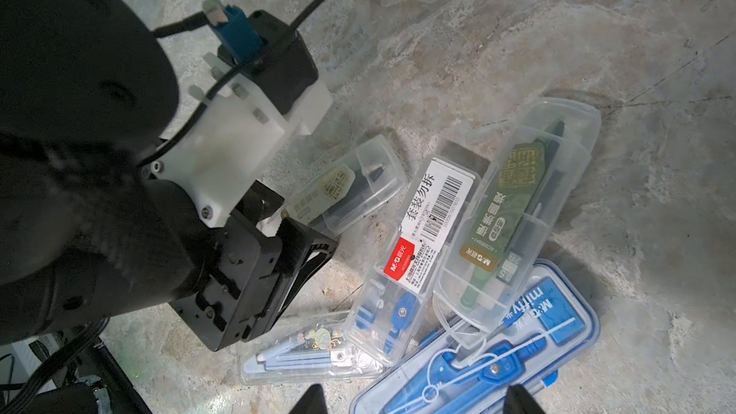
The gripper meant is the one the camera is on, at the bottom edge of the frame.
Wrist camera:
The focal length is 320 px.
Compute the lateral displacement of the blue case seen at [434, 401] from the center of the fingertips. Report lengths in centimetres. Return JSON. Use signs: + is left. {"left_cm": -1.5}
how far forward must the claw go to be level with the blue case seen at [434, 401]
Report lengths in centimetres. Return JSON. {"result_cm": 6.3}
